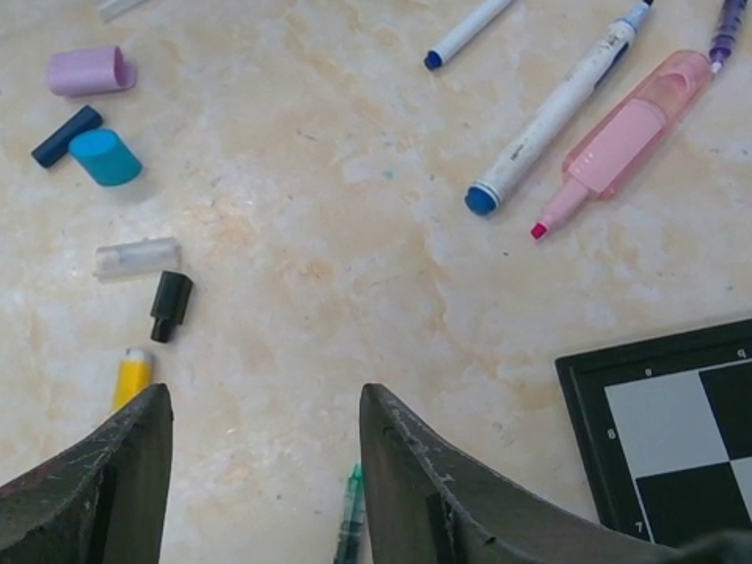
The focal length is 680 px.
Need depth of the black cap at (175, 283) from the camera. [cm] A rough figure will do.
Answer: 32
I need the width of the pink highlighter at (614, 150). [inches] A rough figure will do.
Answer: 1
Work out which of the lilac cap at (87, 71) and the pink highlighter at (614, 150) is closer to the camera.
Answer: pink highlighter
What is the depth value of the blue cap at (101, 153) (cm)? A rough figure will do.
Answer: 33
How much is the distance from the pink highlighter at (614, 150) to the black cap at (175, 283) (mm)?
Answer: 210
